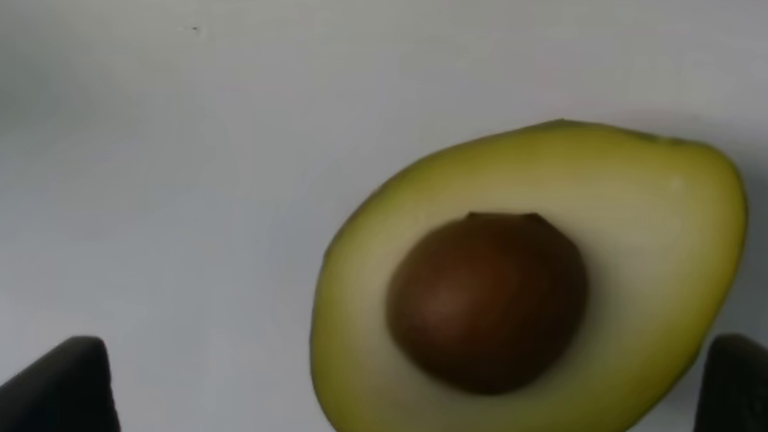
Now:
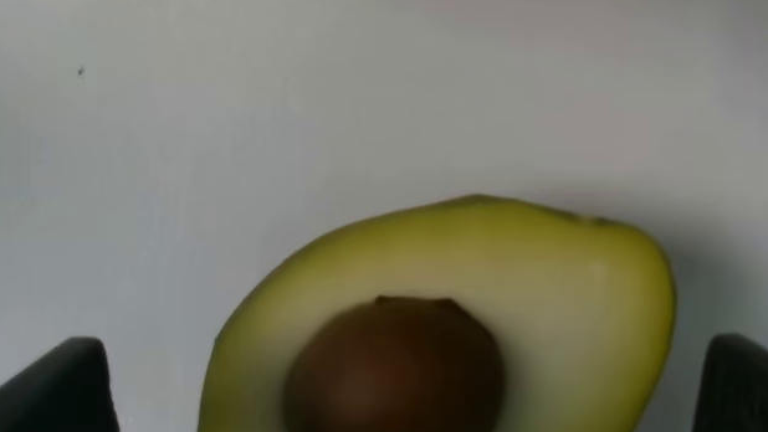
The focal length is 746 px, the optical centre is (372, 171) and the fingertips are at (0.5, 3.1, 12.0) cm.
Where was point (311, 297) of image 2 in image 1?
[408, 215]
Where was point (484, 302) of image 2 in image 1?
[567, 216]
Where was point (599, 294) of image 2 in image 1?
[676, 207]
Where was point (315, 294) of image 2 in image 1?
[411, 213]
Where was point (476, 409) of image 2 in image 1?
[562, 308]
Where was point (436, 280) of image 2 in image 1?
[522, 197]
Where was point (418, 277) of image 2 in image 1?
[506, 195]
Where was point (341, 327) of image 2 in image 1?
[437, 239]
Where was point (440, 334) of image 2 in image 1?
[529, 242]
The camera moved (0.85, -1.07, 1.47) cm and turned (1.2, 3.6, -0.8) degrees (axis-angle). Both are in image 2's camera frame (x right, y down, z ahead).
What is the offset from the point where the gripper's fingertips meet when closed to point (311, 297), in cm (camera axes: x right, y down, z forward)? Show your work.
Match in image 1: (408, 215)
Lens distortion: small
With the camera's turn undone = (408, 215) rotated by (-1.2, -3.6, 0.8) degrees = (360, 231)
Shift in y = 231 - 297 = -66 px
Pixels from centre = 231 - 171 = 60 px
Depth = (focal length × move down - pixels from centre × move ahead) / shift = (746 × (-1.07) - 60 × 1.47) / (-66) = (-798.22 - 88.2) / (-66) = -886.42 / (-66) = 13.4 cm
Right of the camera = (x - centre x) × depth / focal length = (311 - 372) × 13.4 / 746 = -1.1 cm
Down from the camera = (y - centre y) × depth / focal length = (297 - 171) × 13.4 / 746 = 2.3 cm
From the fingertips = (right, down, depth) - fingertips = (-1.1, 2.3, 13.4) - (0.5, 3.1, 12.0) = (-1.6, -0.8, 1.4) cm
Between the fingers? no
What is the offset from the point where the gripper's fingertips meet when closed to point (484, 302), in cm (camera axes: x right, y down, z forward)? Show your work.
Match in image 1: (567, 216)
Lens distortion: small
With the camera's turn undone = (567, 216) rotated by (-1.2, -3.6, 0.8) degrees = (517, 233)
Shift in y = 233 - 302 = -69 px
Pixels from centre = 233 - 171 = 62 px
Depth = (focal length × move down - pixels from centre × move ahead) / shift = (746 × (-1.07) - 62 × 1.47) / (-69) = (-798.22 - 91.14) / (-69) = -889.36 / (-69) = 12.9 cm
Right of the camera = (x - centre x) × depth / focal length = (484 - 372) × 12.9 / 746 = 1.9 cm
Down from the camera = (y - centre y) × depth / focal length = (302 - 171) × 12.9 / 746 = 2.3 cm
From the fingertips = (right, down, depth) - fingertips = (1.9, 2.3, 12.9) - (0.5, 3.1, 12.0) = (1.4, -0.8, 0.9) cm
Between the fingers? maybe
